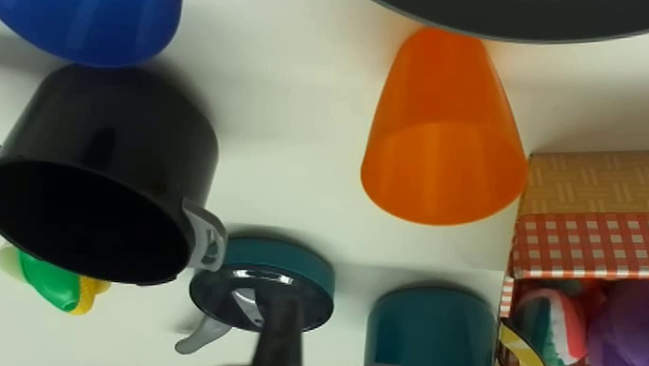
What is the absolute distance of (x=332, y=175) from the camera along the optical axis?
0.461 meters

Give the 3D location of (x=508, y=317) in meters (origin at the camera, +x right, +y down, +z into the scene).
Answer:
(0.105, 0.077, 0.391)

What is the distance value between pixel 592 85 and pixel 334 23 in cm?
14.3

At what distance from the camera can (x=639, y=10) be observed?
269 millimetres

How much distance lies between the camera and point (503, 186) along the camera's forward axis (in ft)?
1.104

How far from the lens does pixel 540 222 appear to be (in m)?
0.373

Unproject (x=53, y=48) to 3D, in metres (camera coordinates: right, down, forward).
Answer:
(-0.109, -0.054, 0.291)

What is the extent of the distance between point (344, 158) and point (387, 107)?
0.123m

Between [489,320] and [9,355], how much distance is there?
0.518 metres

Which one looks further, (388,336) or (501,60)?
(388,336)

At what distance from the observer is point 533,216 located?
378 mm

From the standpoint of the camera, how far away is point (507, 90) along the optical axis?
0.385 metres

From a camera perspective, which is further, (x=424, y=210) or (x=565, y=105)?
(x=565, y=105)

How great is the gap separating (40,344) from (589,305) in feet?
1.827

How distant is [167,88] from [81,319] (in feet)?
1.162

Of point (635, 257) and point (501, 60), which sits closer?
point (635, 257)

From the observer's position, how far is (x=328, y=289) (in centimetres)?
53.0

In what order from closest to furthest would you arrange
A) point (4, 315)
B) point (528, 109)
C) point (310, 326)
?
point (528, 109), point (310, 326), point (4, 315)

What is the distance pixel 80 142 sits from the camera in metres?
0.346

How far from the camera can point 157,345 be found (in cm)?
69.8

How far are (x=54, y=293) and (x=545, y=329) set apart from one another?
337 millimetres

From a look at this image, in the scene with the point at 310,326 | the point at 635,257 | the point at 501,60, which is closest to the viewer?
the point at 635,257

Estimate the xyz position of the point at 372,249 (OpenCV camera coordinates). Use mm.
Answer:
(37, 50, 524)
